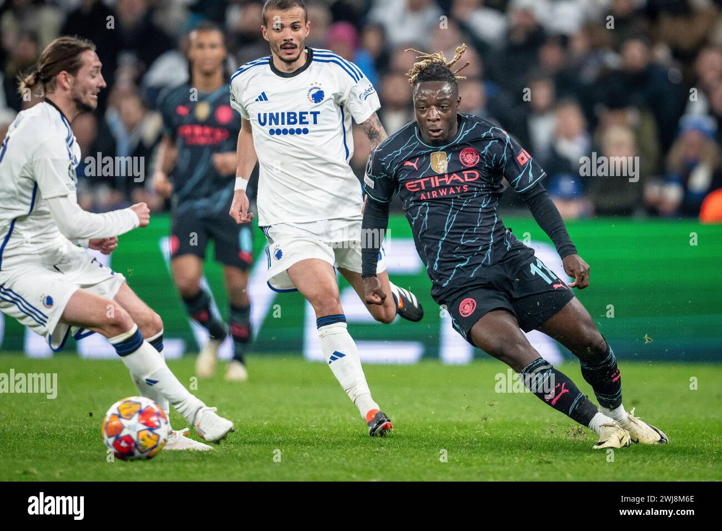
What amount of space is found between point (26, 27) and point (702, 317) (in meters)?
10.4

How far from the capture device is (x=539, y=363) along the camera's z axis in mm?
5598

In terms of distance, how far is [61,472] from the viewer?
5.15 meters

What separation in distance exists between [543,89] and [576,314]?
778 cm

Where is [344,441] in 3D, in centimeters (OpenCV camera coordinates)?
(-11, 112, 629)

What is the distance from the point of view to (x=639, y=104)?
1320cm

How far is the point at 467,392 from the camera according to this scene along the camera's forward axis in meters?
8.91

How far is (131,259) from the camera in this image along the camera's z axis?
37.4 ft

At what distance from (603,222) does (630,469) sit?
614 centimetres

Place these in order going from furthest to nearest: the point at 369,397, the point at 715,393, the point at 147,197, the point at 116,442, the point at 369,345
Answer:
the point at 147,197, the point at 369,345, the point at 715,393, the point at 369,397, the point at 116,442

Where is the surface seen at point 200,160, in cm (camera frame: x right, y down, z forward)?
(-168, -109, 1032)

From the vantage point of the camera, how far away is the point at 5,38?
14.7 meters

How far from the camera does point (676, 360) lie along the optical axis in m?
10.8

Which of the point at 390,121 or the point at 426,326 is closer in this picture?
the point at 426,326

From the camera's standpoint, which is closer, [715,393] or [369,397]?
[369,397]

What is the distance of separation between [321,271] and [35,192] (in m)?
1.87

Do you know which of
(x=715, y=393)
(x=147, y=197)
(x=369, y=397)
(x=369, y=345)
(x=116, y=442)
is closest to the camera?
(x=116, y=442)

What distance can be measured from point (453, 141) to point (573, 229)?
5199 millimetres

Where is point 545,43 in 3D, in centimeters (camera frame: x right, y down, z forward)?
(253, -304, 1355)

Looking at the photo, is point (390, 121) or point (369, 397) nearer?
point (369, 397)

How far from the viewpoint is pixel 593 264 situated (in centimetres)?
1082

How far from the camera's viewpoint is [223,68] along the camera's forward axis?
33.9 ft

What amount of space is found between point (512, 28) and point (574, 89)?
1.29m
